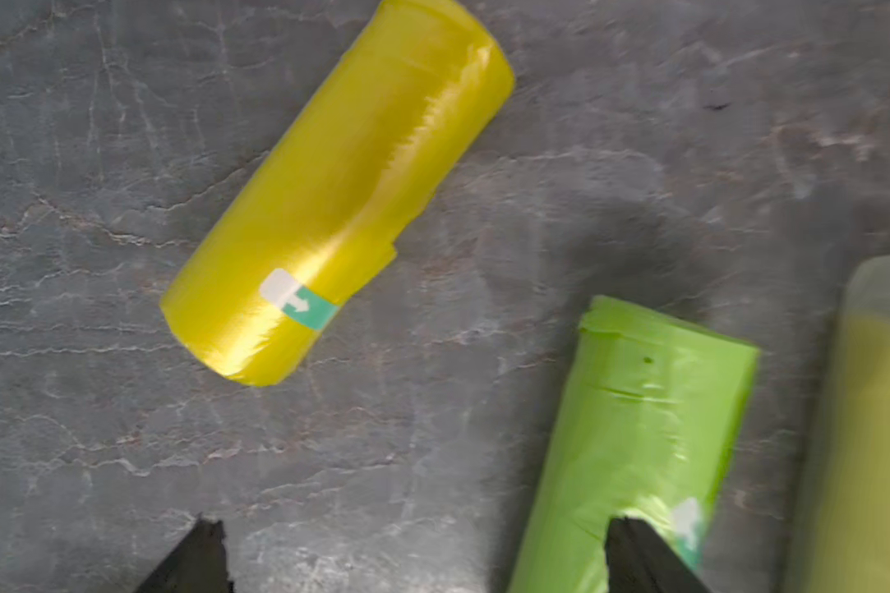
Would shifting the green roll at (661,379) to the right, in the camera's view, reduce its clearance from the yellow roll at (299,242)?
no

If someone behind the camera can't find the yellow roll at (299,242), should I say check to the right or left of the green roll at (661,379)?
left

